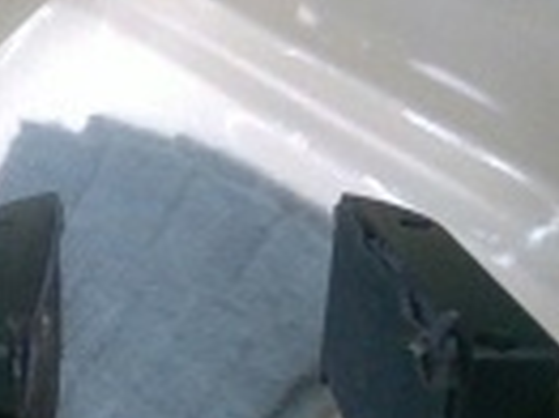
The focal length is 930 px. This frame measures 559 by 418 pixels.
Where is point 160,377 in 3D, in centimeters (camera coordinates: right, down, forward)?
(-2.5, 3.4, 18.6)

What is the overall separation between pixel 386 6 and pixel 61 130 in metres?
0.080

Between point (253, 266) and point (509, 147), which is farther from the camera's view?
point (509, 147)

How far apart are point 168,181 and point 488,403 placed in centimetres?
13.8

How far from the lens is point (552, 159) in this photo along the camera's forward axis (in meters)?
0.212

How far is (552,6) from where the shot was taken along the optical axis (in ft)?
0.592

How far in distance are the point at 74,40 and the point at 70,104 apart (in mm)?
23

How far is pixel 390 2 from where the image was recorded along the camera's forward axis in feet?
0.688

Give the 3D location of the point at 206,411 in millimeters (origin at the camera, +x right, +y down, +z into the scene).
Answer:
(-15, 40, 183)

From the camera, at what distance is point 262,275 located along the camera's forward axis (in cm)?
19.3

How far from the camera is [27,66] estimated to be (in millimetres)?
257

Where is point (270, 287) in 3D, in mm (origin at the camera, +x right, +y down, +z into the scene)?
(-3, 16, 192)

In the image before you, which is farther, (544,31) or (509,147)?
(509,147)

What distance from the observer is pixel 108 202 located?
8.18 inches

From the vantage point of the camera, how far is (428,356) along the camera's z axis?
85 millimetres

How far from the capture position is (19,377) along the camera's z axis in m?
0.072

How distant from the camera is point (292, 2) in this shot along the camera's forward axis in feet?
0.765

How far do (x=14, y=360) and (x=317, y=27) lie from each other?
0.174 m

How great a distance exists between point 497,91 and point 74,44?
0.383 feet

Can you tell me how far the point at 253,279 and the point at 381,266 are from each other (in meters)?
0.099
